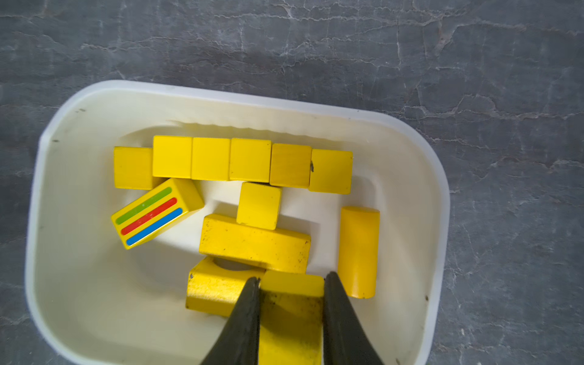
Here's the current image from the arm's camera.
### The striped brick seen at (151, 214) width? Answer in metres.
Approx. 0.030 m

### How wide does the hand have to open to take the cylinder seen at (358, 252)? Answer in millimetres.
Approx. 29 mm

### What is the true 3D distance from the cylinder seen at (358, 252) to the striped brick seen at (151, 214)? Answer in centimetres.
Approx. 16.1 cm

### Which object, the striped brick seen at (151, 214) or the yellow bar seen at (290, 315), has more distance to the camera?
The striped brick

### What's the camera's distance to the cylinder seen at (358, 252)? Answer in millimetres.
Approx. 156 mm

